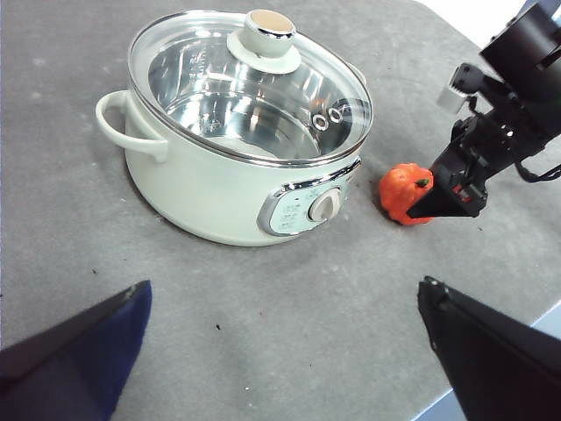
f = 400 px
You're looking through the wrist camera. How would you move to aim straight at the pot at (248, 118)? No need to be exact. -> It needs 49 millimeters left and 4 millimeters up.
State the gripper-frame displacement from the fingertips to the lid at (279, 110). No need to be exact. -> Estimate: 10 millimeters left, 16 millimeters up and 398 millimeters forward.
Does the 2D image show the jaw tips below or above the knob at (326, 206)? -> In the 2D image, the jaw tips are below the knob at (326, 206).
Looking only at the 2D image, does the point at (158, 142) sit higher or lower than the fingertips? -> In the 2D image, the point at (158, 142) appears higher than the fingertips.
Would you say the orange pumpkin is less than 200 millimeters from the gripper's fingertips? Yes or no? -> No
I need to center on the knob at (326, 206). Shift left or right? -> Right!
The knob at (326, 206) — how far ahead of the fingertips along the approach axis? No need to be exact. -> Approximately 240 millimeters.
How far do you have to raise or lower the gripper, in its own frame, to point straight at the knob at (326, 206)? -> The TCP, moving up or down in the gripper frame to center on the knob at (326, 206), needs to go 57 millimeters down.
